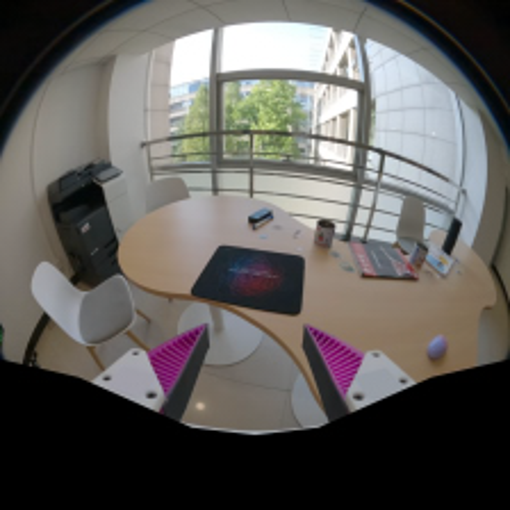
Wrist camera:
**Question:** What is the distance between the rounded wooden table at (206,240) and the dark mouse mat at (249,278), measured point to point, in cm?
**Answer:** 27.4 cm

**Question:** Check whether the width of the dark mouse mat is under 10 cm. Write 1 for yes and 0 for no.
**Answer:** 0

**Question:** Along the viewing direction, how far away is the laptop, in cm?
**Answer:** 65.4 cm

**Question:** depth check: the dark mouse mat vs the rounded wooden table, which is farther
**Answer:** the rounded wooden table

